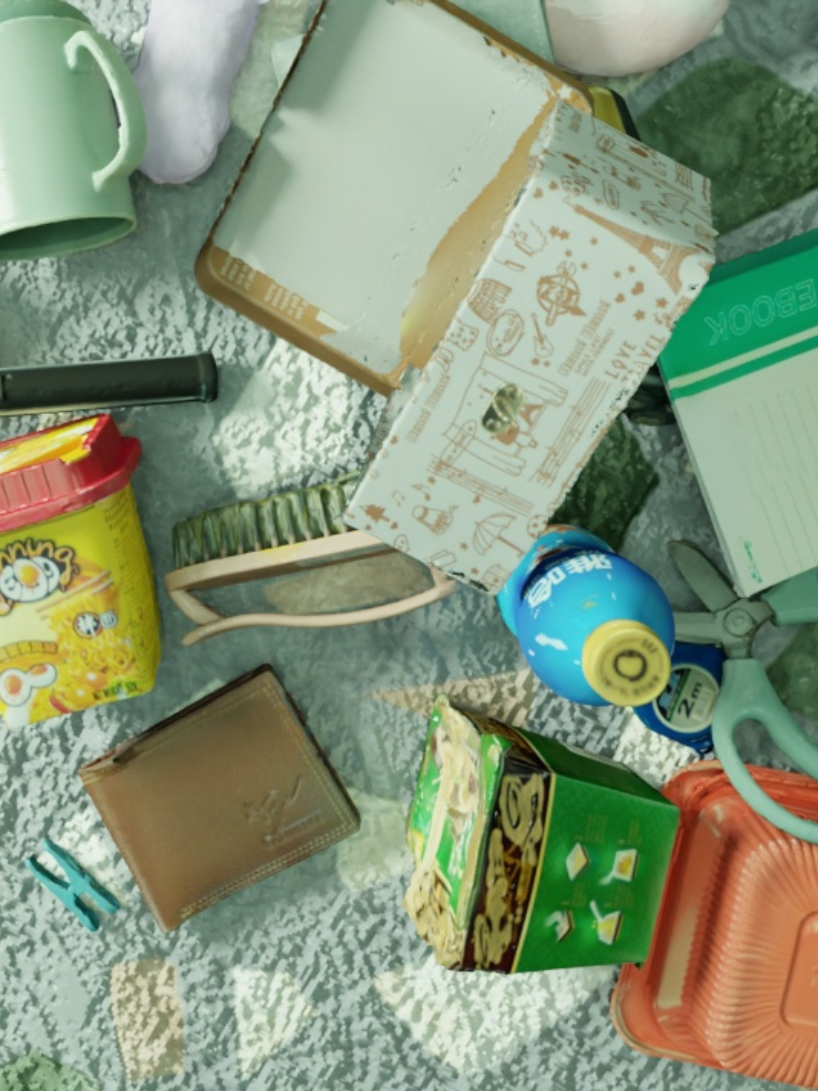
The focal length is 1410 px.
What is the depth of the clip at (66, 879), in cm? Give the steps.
Opposite edges: (41, 840), (115, 912)
Real span: about 5.5 cm
Apparent span = sqrt((115 - 41)^2 + (912 - 840)^2) = 103 px
Distance from the camera = focal length * real span / apparent span = 1410 * 5.5 / 103 = 75.3 cm
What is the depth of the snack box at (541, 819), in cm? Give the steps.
Opposite edges: (406, 833), (677, 833)
Real span: about 13.4 cm
Apparent span = 677 - 406 = 271 px
Distance from the camera = focal length * real span / apparent span = 1410 * 13.4 / 271 = 69.7 cm
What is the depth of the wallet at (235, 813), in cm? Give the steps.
Opposite edges: (117, 849), (316, 740)
Real span: about 11.9 cm
Apparent span = sqrt((316 - 117)^2 + (849 - 740)^2) = 227 px
Distance from the camera = focal length * real span / apparent span = 1410 * 11.9 / 227 = 73.9 cm
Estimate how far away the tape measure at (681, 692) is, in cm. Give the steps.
Opposite edges: (716, 645), (669, 739)
Real span: about 5.3 cm
Apparent span = sqrt((716 - 669)^2 + (739 - 645)^2) = 105 px
Distance from the camera = focal length * real span / apparent span = 1410 * 5.3 / 105 = 71.2 cm
